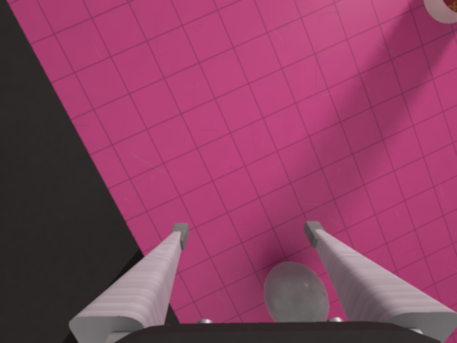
Only counting the approach direction, pixel 300,261 is forward of the fingertip plane by 8 centimeters.
My fingers reach pixel 388,259 once I move 20 centimeters to the right, 13 centimeters down and 9 centimeters forward.
Relative to the gripper, the ball @ 295,294 is on the right.
The sideways correction needed to align the end effector with pixel 300,261 is 8 centimeters to the right.
